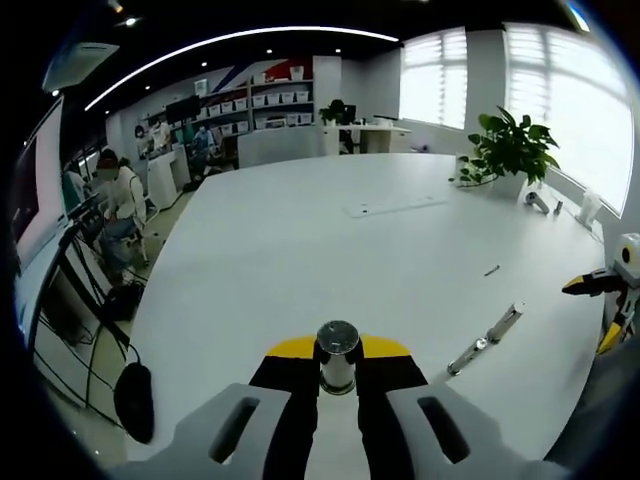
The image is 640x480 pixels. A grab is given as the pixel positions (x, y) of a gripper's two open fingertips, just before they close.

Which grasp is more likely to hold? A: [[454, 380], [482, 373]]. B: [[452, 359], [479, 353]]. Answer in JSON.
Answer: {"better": "B", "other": "slips"}

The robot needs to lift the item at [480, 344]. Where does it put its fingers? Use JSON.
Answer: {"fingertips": [[457, 346], [476, 367]]}

